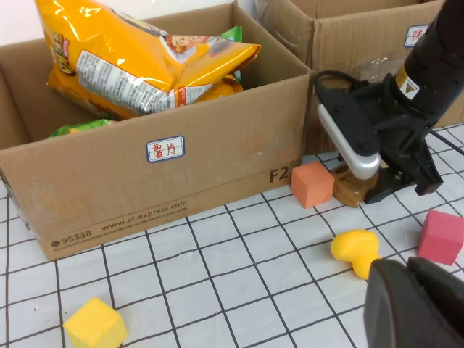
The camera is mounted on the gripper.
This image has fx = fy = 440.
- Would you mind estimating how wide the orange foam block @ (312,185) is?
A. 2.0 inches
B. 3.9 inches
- A. 2.0 inches
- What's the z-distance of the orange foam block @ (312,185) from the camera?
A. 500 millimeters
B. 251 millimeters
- A. 500 millimeters
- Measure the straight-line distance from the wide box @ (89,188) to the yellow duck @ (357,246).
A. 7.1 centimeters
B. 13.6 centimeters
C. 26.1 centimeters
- C. 26.1 centimeters
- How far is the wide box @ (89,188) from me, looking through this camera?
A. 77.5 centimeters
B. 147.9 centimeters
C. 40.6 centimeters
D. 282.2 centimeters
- C. 40.6 centimeters
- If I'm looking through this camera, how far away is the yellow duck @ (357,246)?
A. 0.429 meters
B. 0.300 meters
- A. 0.429 meters
